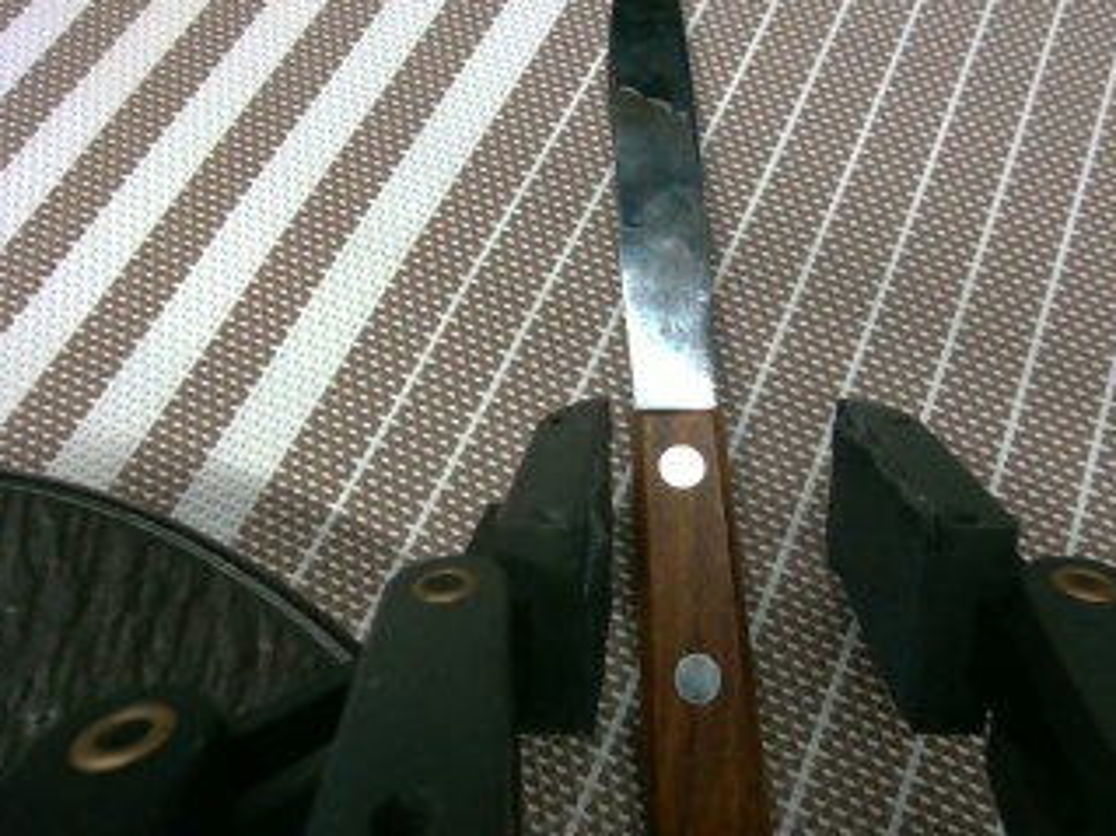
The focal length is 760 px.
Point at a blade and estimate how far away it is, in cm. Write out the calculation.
Pixel: (652, 110)
Edge pixels: (622, 207), (702, 199)
Span in pixels = √((702 − 622)² + (207 − 199)²) = 80 px
Physical span ≈ 1.3 cm
Distance from the camera = focal length × physical span ÷ span in pixels = 760 × 1.3 ÷ 80 = 12.3 cm
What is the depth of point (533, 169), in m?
0.136
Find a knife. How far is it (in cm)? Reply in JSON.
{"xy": [704, 753], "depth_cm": 8.2}
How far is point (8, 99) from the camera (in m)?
0.145
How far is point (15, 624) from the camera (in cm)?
9.0
